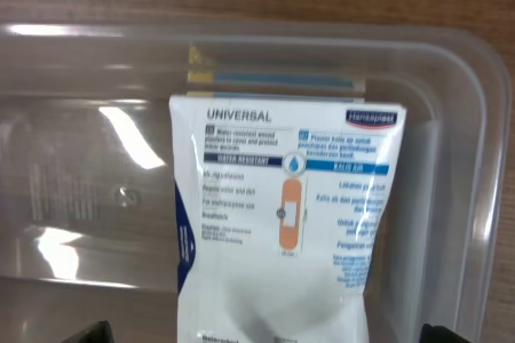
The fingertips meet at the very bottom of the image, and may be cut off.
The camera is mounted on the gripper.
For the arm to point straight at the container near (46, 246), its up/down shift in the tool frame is 1.9 inches down.
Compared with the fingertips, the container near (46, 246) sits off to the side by 5.6 inches left.
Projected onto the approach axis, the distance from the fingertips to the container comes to 4.9 inches.
